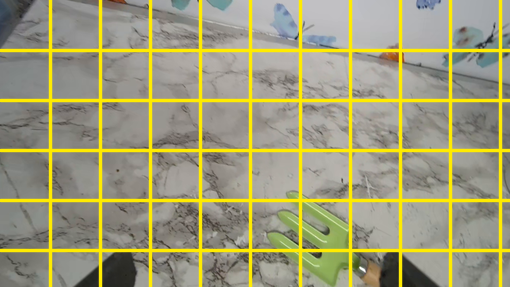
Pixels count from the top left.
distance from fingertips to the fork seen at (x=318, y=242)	23.4 centimetres
